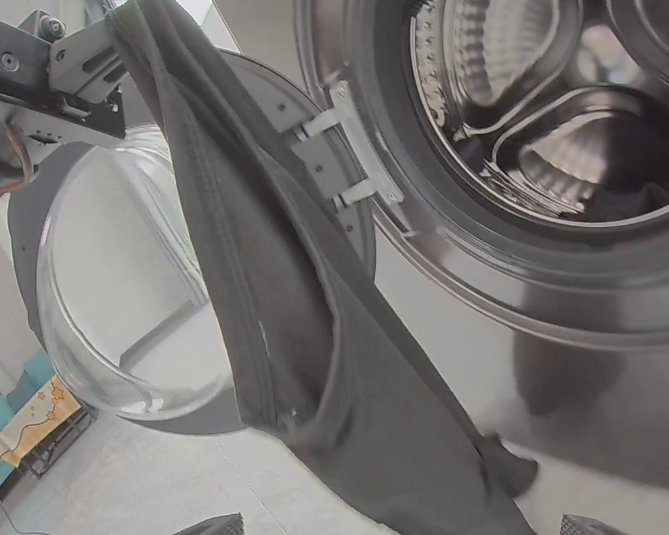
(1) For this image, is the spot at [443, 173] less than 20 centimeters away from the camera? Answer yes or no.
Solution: No.
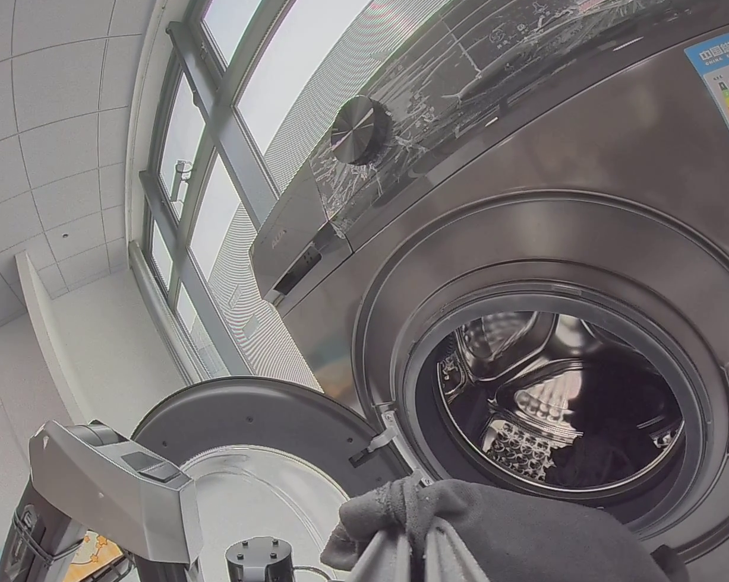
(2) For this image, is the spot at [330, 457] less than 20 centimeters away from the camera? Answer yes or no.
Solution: No.
